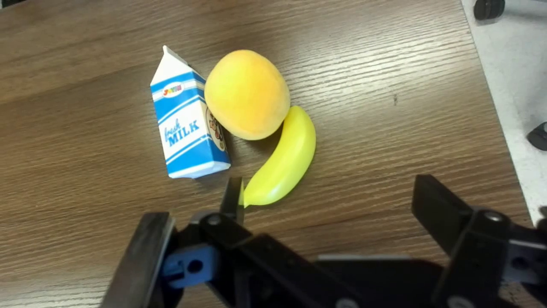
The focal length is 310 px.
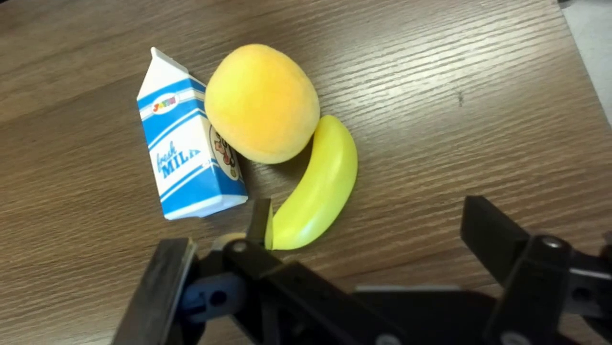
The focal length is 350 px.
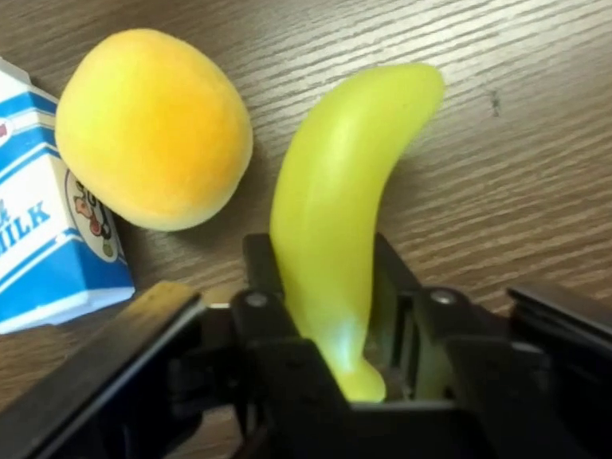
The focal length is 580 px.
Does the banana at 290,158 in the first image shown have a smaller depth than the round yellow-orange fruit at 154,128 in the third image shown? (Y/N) N
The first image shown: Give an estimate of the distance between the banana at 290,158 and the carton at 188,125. approx. 8.3 cm
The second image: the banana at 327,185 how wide approx. 3.0 cm
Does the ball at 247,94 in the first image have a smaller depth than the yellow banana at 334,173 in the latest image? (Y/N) N
